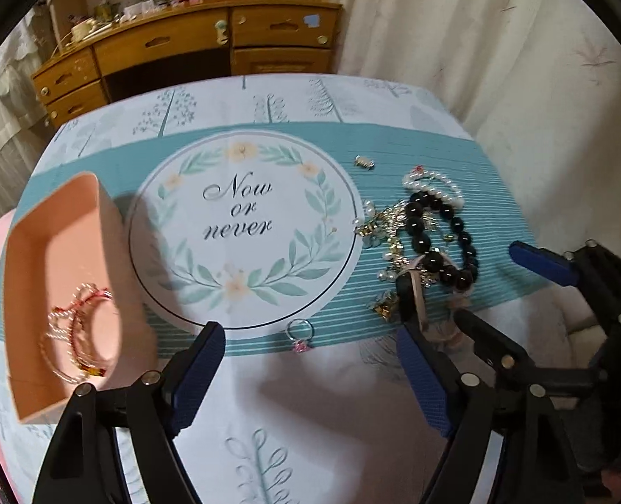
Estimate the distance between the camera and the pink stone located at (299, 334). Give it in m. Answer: Roughly 0.163 meters
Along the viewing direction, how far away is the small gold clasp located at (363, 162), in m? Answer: Roughly 0.239 meters
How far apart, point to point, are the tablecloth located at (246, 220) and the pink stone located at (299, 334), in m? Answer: Roughly 0.095 meters
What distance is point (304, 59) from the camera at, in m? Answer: Roughly 0.718 meters
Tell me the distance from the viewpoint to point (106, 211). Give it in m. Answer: Roughly 0.149 meters
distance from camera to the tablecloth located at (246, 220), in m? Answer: Roughly 0.198 meters
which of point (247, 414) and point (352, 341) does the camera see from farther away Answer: Point (352, 341)
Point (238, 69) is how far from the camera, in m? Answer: Roughly 0.711 meters
